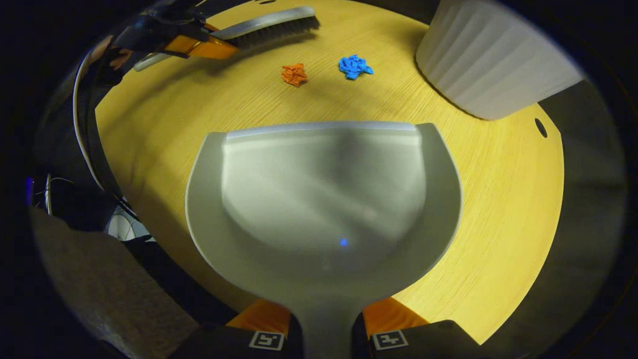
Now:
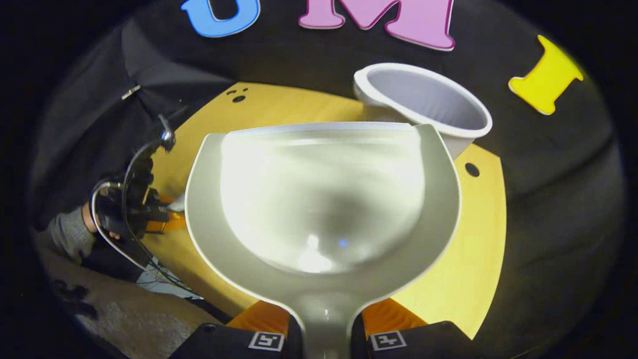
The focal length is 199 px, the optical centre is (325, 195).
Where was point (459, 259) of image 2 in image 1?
hidden
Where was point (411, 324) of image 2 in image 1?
on the gripper
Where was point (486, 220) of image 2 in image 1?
hidden
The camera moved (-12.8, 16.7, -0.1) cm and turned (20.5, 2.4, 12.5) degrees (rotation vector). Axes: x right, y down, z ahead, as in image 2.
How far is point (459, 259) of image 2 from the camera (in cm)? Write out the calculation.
Match in image 1: hidden, so can't triangulate
Depth by eye: about 33.7 cm
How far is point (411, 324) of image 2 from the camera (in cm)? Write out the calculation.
Match in image 1: it moves with the camera, so can't triangulate
Depth by eye: about 7.6 cm
